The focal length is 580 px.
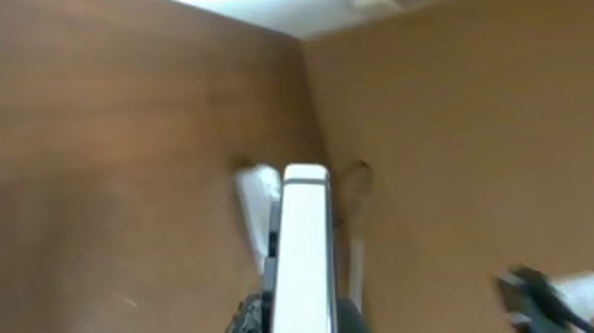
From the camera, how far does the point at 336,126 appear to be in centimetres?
101.8

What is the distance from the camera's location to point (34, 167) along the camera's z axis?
14.04 inches

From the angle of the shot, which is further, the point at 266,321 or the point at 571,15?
the point at 571,15

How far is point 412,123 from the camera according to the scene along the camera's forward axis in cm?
97.0

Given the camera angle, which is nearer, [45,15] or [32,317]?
[32,317]

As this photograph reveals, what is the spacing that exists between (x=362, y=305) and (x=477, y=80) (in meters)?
0.441

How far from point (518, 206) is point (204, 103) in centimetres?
57.6

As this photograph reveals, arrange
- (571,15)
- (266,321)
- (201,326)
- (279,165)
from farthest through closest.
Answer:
(571,15) > (279,165) > (201,326) > (266,321)

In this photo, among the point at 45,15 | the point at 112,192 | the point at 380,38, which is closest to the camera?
the point at 45,15

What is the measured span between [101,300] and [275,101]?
0.468 meters

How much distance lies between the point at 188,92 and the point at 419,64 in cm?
50.6

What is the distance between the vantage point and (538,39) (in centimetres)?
88.7

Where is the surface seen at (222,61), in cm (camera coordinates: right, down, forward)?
(-8.6, -12.3, 66.3)

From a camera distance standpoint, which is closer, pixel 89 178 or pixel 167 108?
pixel 89 178

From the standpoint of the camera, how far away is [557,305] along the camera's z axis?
35.8 centimetres

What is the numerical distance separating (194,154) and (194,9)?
0.573ft

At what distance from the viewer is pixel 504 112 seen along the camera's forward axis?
36.10 inches

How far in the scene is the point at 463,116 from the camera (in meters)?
0.939

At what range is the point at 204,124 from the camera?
1.915 ft

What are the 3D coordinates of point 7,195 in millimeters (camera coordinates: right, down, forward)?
(-165, 16, 333)

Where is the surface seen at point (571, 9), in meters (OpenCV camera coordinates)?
(0.428, -0.244, 0.867)

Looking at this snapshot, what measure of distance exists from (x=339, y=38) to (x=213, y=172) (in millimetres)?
501

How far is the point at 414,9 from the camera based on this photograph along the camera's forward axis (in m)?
0.941
